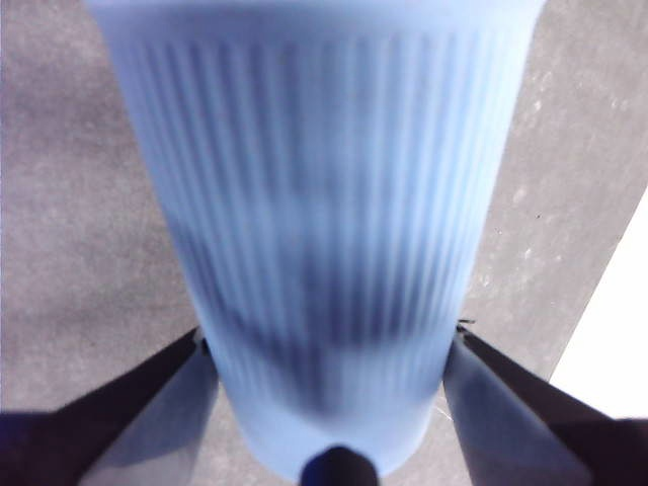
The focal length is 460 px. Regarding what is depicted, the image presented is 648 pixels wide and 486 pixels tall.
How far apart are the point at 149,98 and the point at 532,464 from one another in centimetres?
8.9

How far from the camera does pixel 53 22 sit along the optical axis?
0.13 m

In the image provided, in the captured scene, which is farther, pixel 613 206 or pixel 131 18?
pixel 613 206

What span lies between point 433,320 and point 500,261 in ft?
1.17

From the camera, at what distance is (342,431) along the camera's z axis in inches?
3.86

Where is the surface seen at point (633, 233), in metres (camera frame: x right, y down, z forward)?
(0.379, -0.010, 0.578)

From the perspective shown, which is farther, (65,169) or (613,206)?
(613,206)

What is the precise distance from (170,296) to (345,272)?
153mm

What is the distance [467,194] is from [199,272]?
4.8cm

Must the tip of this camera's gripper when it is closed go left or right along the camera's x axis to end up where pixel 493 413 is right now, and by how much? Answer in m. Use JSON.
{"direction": "right", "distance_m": 0.034}

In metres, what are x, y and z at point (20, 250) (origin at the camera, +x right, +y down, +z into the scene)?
(-0.106, 0.003, 0.157)

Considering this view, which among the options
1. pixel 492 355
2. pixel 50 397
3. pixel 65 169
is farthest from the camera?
pixel 50 397

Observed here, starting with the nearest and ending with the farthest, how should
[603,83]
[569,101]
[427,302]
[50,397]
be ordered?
[427,302] < [50,397] < [569,101] < [603,83]

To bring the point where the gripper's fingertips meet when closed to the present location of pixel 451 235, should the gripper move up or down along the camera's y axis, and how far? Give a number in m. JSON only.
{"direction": "up", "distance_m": 0.027}

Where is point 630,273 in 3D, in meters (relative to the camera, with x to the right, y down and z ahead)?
(0.377, 0.041, 0.581)

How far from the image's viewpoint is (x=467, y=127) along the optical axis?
66mm

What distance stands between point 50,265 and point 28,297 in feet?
0.04

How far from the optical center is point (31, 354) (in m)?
0.18

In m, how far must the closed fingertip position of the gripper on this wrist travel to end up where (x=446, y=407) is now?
0.41

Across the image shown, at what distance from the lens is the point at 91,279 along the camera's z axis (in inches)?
7.00

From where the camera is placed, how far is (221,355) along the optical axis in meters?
0.10

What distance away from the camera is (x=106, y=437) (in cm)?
7.2

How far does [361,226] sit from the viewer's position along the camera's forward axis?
0.07 meters

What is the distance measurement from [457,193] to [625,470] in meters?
0.04

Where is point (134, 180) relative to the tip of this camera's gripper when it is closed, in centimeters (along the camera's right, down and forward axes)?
(-7.4, -4.9, 3.7)

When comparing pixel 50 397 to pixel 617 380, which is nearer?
pixel 50 397

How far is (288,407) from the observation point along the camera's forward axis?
0.10 metres
